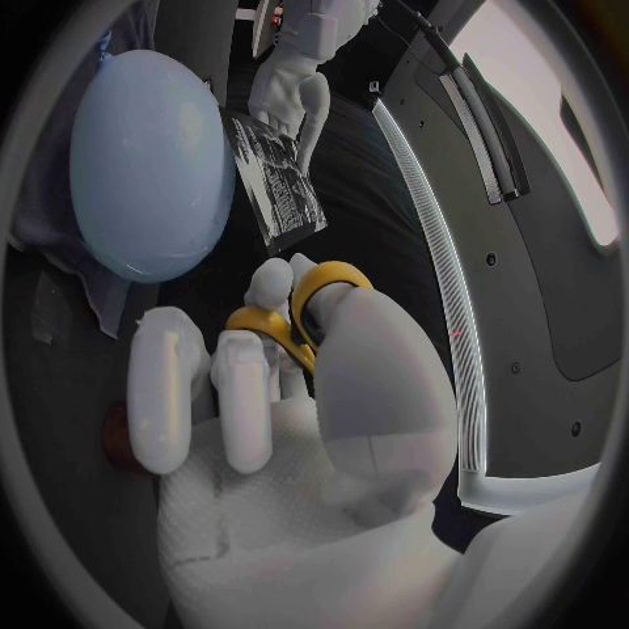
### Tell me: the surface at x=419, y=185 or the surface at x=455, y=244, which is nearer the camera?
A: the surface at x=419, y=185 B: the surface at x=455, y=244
B

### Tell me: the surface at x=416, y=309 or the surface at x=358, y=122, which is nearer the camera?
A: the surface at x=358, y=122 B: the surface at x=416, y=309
B

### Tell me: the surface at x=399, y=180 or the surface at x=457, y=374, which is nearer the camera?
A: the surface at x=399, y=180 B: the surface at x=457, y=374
B

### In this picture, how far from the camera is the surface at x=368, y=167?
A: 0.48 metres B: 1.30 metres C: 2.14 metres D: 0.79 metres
B

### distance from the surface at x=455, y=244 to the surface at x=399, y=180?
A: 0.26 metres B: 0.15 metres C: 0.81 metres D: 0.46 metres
C

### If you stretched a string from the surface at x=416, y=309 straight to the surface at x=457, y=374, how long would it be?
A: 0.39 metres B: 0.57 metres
B

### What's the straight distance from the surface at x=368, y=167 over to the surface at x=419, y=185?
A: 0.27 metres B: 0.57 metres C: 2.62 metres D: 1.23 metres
B

